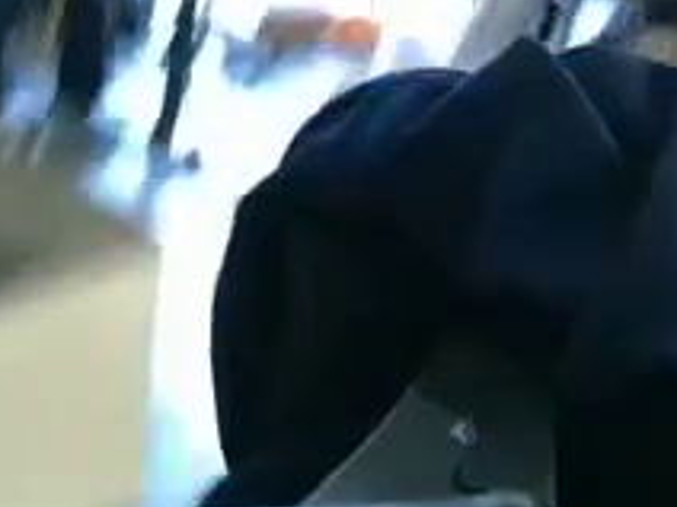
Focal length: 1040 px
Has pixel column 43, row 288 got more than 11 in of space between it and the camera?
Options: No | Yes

Yes

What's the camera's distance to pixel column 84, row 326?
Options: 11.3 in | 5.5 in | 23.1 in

23.1 in

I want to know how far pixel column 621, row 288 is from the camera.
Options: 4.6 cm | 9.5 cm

9.5 cm

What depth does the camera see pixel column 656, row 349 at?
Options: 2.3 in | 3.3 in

3.3 in

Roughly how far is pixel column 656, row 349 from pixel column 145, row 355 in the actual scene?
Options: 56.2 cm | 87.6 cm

56.2 cm

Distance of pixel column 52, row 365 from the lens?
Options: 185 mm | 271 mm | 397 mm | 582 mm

582 mm

